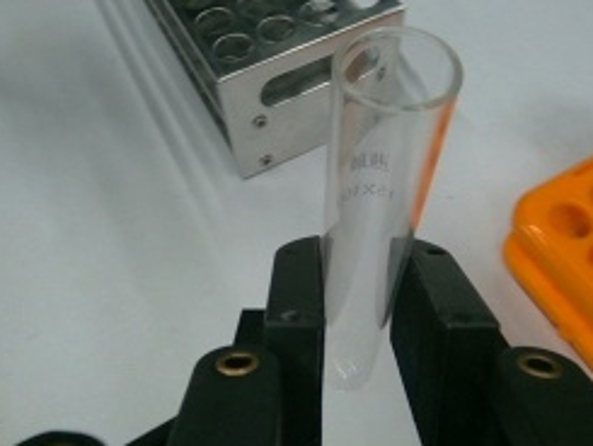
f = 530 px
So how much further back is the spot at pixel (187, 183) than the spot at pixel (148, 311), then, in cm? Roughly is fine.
Relative to the spot at pixel (148, 311), the spot at pixel (187, 183) is further back by 4 centimeters.
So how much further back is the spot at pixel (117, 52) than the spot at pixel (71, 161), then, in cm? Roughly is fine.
Relative to the spot at pixel (71, 161), the spot at pixel (117, 52) is further back by 5 centimeters.
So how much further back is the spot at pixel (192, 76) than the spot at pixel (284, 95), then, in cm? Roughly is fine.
Relative to the spot at pixel (284, 95), the spot at pixel (192, 76) is further back by 5 centimeters.
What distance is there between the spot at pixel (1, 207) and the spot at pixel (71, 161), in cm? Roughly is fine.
The spot at pixel (1, 207) and the spot at pixel (71, 161) are 5 centimeters apart.
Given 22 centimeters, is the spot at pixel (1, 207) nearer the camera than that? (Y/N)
N.
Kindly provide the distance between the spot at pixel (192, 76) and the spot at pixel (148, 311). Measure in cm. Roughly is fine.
The distance from the spot at pixel (192, 76) to the spot at pixel (148, 311) is 15 centimeters.
